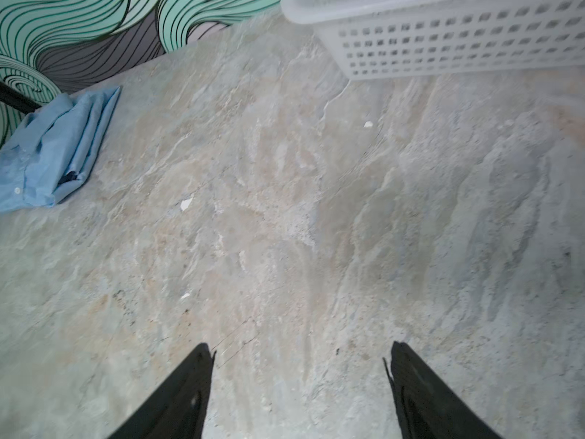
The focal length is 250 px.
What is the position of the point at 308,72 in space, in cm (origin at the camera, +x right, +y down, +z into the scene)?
(2.1, -18.1, 32.3)

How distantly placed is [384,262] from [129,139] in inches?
18.06

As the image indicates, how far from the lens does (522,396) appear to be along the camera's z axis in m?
0.160

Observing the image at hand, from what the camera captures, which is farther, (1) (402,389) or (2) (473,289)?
(2) (473,289)

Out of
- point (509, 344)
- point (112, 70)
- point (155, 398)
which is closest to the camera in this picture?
point (155, 398)

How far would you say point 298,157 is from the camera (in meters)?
0.287

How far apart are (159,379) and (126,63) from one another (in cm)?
57.2

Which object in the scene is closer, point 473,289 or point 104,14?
point 473,289

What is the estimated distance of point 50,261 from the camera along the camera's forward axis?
41.2cm

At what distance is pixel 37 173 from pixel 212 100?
0.344 m

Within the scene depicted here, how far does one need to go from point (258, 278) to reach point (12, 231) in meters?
0.560

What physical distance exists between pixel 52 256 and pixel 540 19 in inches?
25.35

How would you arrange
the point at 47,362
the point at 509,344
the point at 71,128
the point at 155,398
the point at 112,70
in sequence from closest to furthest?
1. the point at 155,398
2. the point at 509,344
3. the point at 47,362
4. the point at 71,128
5. the point at 112,70

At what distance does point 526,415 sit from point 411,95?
26.3 cm

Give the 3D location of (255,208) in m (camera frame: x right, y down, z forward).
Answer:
(-0.042, -0.012, 0.288)

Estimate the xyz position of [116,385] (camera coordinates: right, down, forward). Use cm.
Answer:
(-19.8, 17.4, 28.5)

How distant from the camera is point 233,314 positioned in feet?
0.844

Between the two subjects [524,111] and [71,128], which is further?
[71,128]

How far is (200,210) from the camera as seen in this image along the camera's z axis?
31.9 cm

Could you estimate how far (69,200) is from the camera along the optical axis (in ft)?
1.484

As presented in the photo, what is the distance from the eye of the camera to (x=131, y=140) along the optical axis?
0.437 m

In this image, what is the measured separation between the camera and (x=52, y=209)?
463mm

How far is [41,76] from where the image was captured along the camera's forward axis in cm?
58.0
